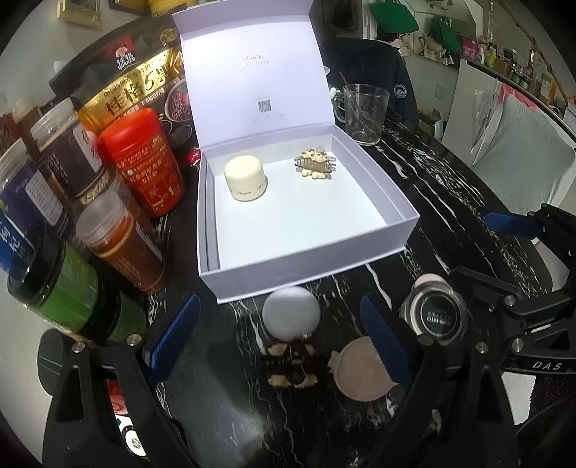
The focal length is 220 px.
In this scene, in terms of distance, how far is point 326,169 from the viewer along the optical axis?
1.022 ft

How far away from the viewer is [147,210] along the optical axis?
0.286 m

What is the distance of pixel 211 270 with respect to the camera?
20.9 centimetres

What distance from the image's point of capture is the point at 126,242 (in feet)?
0.562

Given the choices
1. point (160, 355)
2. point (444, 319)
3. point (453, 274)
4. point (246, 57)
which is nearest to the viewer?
point (160, 355)

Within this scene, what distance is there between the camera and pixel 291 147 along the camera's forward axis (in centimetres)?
35.0

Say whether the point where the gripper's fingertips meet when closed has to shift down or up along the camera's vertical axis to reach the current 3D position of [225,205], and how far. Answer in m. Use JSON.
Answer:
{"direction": "up", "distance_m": 0.071}

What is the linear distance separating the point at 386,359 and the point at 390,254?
0.605ft

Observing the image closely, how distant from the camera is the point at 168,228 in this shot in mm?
294

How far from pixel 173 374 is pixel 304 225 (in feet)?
0.756

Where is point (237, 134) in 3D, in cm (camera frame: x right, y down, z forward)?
(-6.7, -14.9, 31.3)

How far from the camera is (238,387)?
163 millimetres

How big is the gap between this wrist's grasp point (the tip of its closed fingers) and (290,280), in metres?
0.090

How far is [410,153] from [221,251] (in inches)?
15.48

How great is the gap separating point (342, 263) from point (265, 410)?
16.5 centimetres

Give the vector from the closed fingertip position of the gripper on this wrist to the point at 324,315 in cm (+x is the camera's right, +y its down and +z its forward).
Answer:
(4.3, 4.9, 7.3)

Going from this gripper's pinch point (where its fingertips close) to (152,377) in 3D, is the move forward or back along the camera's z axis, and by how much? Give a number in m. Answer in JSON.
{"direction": "back", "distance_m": 0.075}

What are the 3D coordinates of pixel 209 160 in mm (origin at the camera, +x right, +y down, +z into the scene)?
(-114, -113, 328)

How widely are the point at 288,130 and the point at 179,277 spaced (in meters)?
0.266

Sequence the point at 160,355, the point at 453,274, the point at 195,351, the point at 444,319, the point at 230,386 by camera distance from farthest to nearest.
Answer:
the point at 195,351, the point at 230,386, the point at 444,319, the point at 453,274, the point at 160,355

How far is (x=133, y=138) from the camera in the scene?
212 mm

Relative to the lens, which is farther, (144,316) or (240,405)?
(144,316)

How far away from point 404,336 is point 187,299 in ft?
0.330

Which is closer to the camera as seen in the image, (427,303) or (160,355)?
(160,355)

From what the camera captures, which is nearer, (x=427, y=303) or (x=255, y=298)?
(x=427, y=303)

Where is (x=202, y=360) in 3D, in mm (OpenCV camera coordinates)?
(-77, 128, 180)

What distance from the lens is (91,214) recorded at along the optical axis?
15.4 cm
